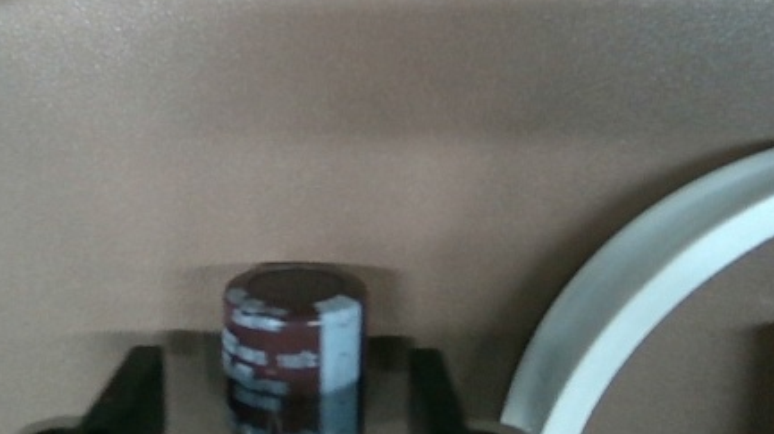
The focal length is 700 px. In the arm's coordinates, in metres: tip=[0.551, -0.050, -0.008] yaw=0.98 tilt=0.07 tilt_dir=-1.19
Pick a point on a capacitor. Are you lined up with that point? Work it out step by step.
Capacitor: pixel (295, 415)
Where the gripper would land: (283, 406)
Offset right in the picture ≈ 0.006 m
Offset up in the picture ≈ 0.017 m
Picture right, in the arm's axes = (cos(yaw), sin(yaw)) = (cos(0.98), sin(0.98)) = (0.557, 0.830)
Picture up, in the arm's axes = (-sin(yaw), cos(yaw)) = (-0.830, 0.557)
Move = offset right · picture right + offset up · picture up = 0.006 · (0.557, 0.830) + 0.017 · (-0.830, 0.557) = (-0.011, 0.014) m
Target = tip + move = (0.551, -0.050) + (-0.011, 0.014) = (0.540, -0.036) m
Length of the move = √((-0.011)² + 0.014²) = 0.018 m
Lined up (within 0.02 m)? 0.018 < 0.02, so yes
